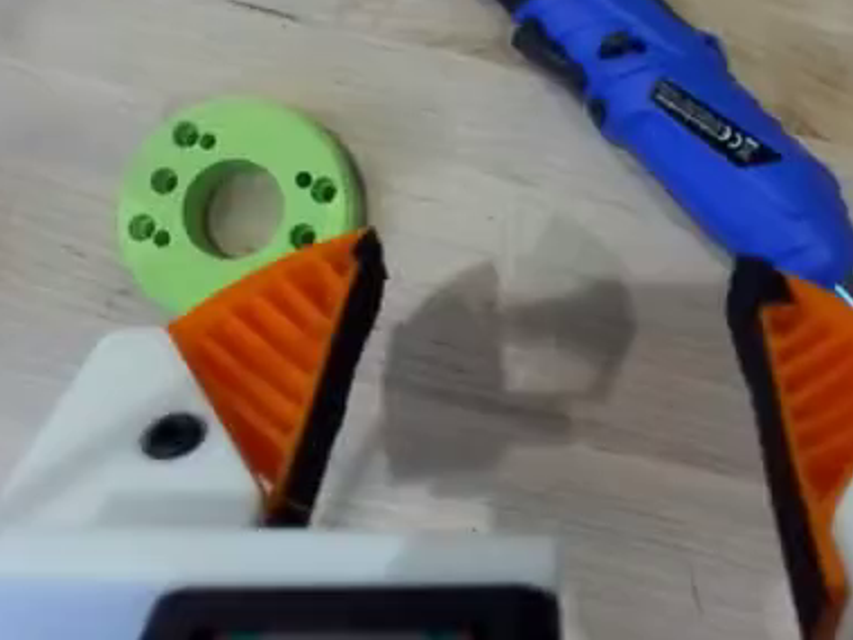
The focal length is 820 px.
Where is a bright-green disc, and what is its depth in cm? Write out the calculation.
Position in the image: (237, 134)
Opposite edges: (119, 242), (334, 137)
Size in pixels = sqrt((334 - 119)**2 + (242 - 137)**2) = 239 px
True size ~ 8.8 cm
Distance = focal length * true size / size in pixels = 820 * 8.8 / 239 = 30.2 cm
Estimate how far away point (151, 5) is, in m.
0.340
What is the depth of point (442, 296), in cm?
32.2
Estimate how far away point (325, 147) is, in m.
0.310
